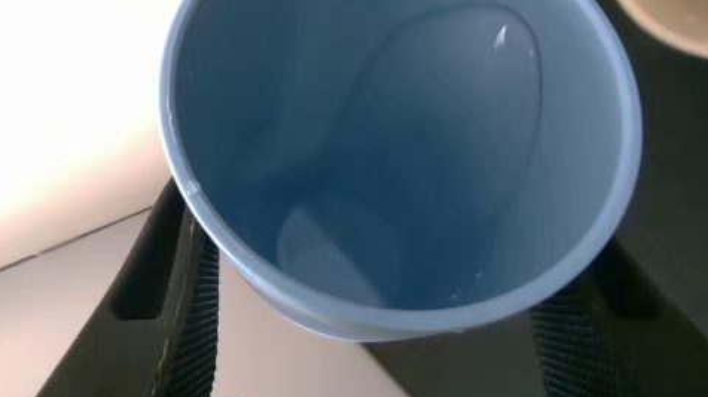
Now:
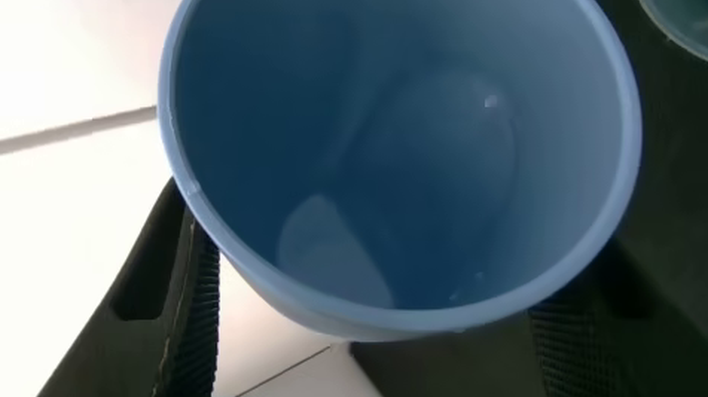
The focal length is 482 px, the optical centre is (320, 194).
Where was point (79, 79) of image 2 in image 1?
out of view
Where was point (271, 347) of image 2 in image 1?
[137, 171]
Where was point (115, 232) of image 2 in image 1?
out of view
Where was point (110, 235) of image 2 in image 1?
out of view
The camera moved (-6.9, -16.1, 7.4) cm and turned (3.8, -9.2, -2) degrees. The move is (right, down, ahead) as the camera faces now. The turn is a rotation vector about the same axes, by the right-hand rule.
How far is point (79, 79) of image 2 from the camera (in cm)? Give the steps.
Match in image 1: out of view, so can't triangulate
Depth by eye ≈ 26.0 cm
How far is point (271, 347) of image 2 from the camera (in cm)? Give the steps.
Match in image 1: (137, 171)
Lens distortion: small
With the camera's turn undone = (137, 171) rotated by (-3.8, 9.2, 2) degrees = (222, 199)
Disparity in y = 199 - 347 = -148 px
Pixels from centre = 199 - 194 = 5 px
Depth = (focal length · move down - pixels from centre · move ahead) / disparity = (482 · (-16.1) - 5 · 7.4) / (-148) = (-7760.2 - 37) / (-148) = -7797.2 / (-148) = 52.7 cm
